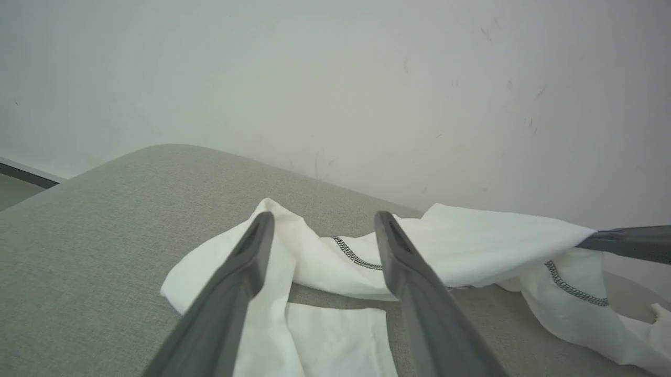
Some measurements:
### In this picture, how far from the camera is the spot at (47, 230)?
It's roughly 23.5 centimeters from the lens.

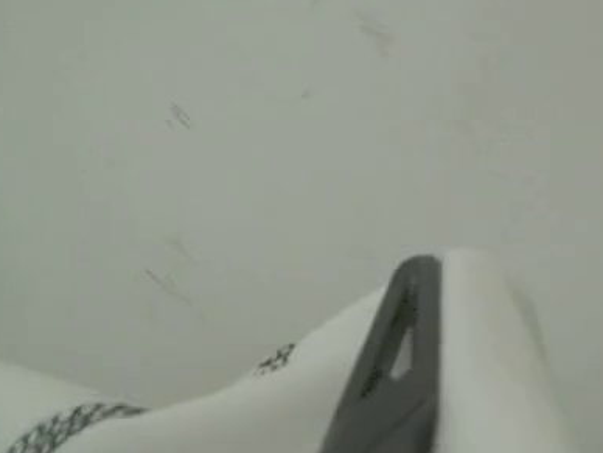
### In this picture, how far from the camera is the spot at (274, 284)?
It's roughly 41.2 centimeters from the lens.

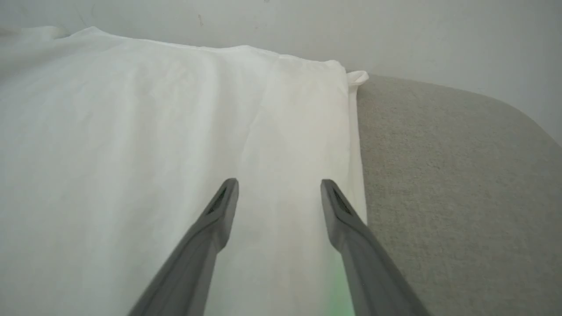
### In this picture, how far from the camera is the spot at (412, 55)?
It's roughly 39.1 centimeters from the lens.

